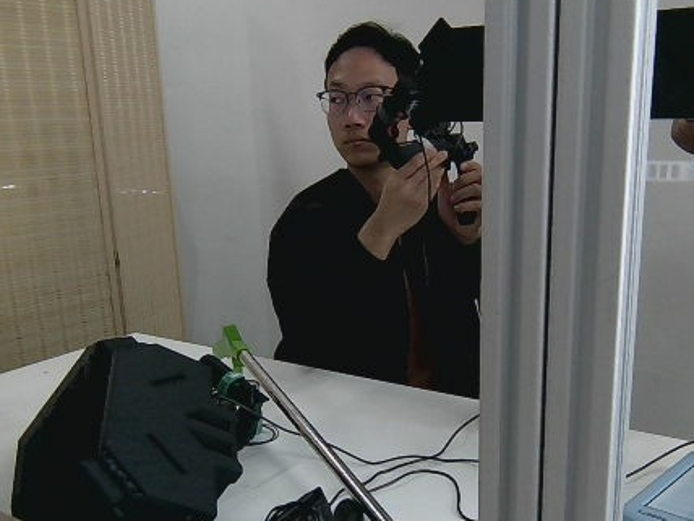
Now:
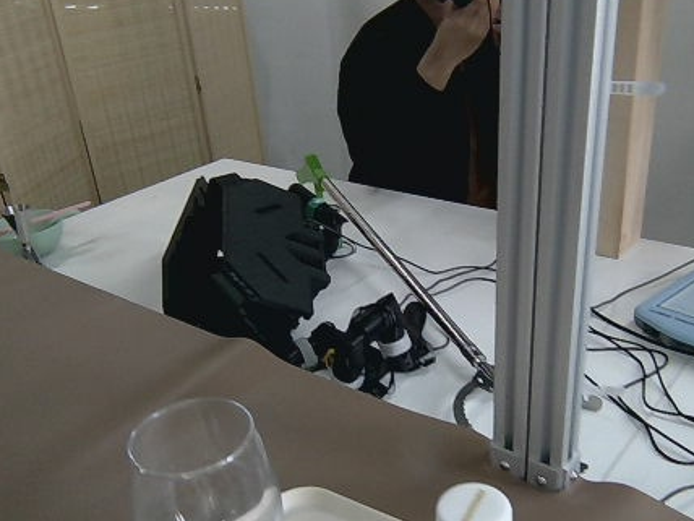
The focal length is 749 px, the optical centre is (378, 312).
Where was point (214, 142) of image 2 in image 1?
[131, 319]
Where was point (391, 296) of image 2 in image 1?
[318, 492]
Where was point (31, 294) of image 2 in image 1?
out of view
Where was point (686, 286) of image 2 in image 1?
[674, 481]
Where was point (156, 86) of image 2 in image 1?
[70, 258]
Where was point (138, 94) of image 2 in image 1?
[48, 266]
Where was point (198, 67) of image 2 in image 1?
[119, 241]
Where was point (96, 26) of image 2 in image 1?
[8, 193]
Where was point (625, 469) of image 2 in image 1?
out of view
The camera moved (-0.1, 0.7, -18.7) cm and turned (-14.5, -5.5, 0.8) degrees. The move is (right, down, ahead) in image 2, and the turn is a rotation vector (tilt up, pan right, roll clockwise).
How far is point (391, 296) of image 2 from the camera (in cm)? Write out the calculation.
In image 1: (318, 492)
Lens distortion: small
With the camera's turn undone = (318, 492) rotated by (14.5, 5.5, -0.8) degrees = (392, 299)
Disparity in y = 299 - 296 = 3 px, too small to triangulate
Depth ≈ 91.3 cm
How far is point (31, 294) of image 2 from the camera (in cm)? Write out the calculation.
In image 1: out of view, so can't triangulate
Depth ≈ 98.1 cm
